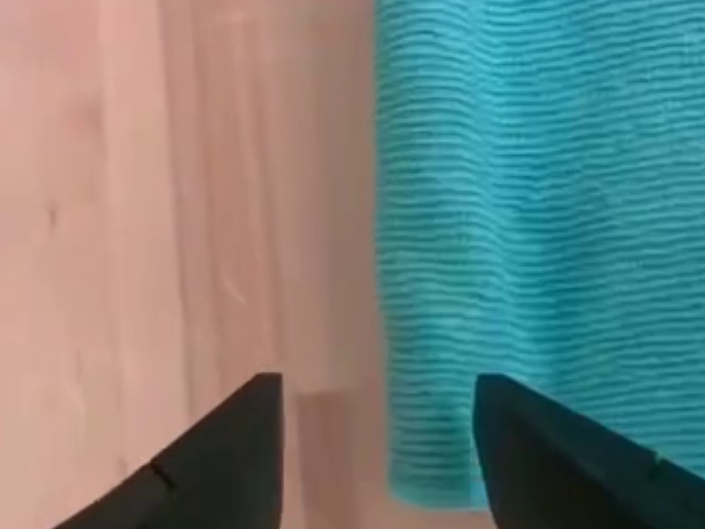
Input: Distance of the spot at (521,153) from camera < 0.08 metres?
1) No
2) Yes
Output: 1)
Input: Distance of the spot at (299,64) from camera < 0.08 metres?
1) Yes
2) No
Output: 2)
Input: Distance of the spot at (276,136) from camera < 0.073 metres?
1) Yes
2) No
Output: 2)
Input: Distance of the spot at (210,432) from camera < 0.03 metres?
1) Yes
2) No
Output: 2)
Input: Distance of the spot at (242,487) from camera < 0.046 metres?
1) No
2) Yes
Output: 1)
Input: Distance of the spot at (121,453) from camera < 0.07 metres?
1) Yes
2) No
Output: 2)
